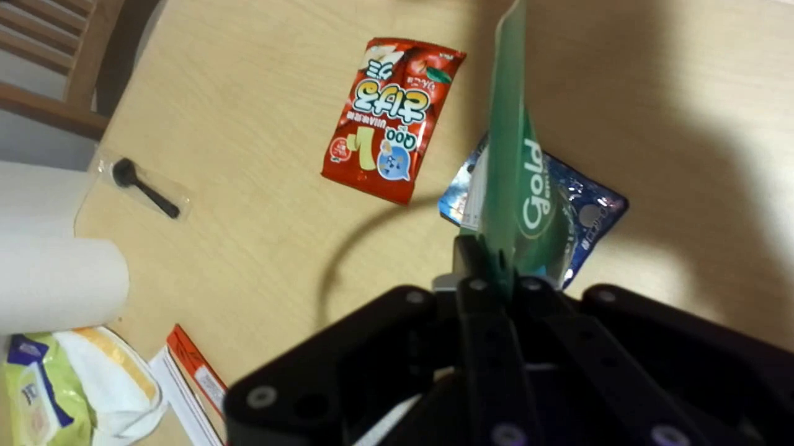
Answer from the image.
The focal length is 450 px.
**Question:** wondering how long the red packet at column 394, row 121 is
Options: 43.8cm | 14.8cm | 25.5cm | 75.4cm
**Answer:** 14.8cm

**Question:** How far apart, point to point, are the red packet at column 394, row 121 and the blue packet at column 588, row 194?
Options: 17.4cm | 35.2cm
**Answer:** 17.4cm

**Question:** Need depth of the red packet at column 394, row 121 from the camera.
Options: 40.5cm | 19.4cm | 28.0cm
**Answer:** 40.5cm

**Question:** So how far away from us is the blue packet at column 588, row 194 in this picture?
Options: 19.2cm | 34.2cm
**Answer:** 34.2cm

